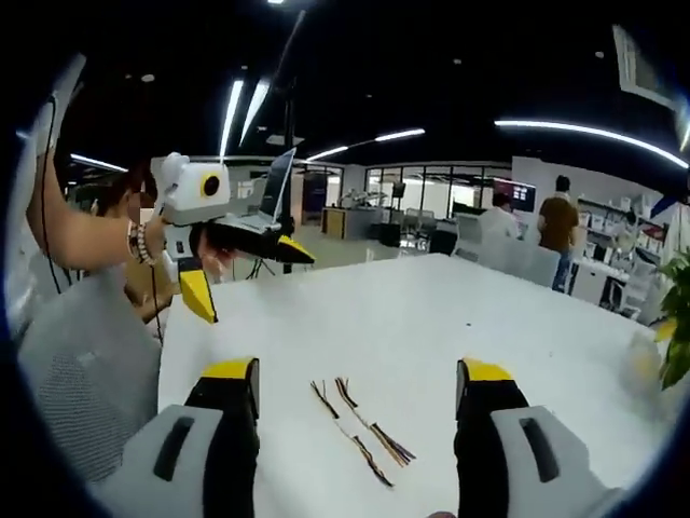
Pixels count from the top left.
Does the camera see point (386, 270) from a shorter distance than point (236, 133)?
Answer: yep
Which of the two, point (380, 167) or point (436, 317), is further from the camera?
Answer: That's point (380, 167).
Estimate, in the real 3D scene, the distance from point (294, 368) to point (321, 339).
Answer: Straight line: 9.1 cm.
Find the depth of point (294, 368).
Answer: About 31.0 cm.
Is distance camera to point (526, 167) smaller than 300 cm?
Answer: nope
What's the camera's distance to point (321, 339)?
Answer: 39.3 cm from the camera.
